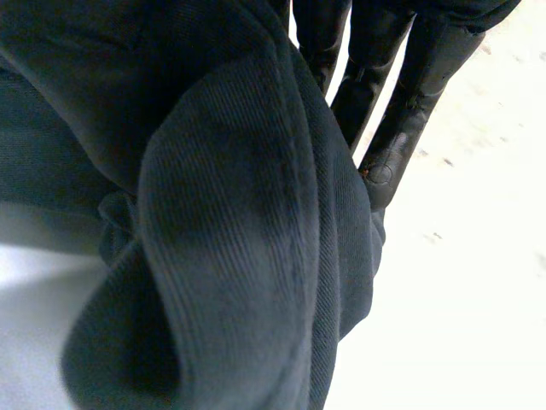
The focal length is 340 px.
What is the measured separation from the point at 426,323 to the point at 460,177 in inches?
9.40

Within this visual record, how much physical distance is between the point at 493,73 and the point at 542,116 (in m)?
0.092

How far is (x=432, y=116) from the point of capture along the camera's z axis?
53.8 cm

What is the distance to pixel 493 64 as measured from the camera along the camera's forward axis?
49.9 centimetres

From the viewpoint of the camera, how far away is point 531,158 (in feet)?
1.567

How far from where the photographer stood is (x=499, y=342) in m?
0.495

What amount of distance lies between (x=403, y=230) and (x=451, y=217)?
7.6 centimetres

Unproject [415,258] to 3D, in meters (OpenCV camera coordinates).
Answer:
(0.239, 0.092, 0.549)

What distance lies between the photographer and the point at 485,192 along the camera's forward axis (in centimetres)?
50.4

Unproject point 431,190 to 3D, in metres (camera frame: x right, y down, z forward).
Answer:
(0.260, -0.020, 0.539)

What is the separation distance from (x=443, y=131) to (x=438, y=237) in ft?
0.553

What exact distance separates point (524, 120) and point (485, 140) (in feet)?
0.180

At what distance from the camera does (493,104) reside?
49.9 centimetres

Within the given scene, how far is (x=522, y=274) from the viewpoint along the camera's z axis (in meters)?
0.483

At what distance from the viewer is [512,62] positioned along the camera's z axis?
19.23 inches

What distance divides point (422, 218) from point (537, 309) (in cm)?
19.7

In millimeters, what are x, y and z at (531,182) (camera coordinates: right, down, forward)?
(376, -29, 477)

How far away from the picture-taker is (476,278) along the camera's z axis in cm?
50.9
